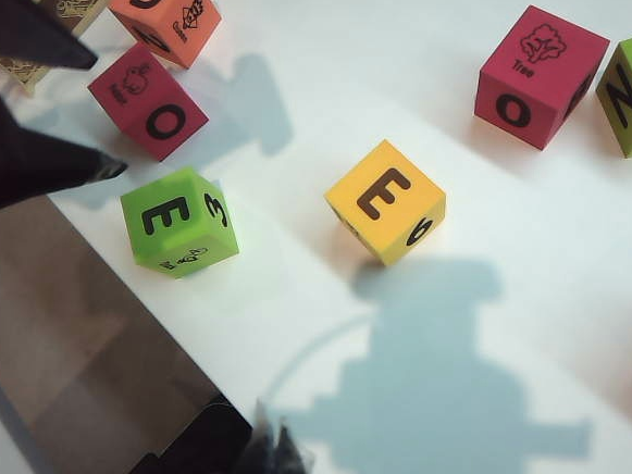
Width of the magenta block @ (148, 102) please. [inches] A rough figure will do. I'd estimate 2 inches.
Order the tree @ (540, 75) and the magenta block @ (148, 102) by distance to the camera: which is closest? That's the tree.
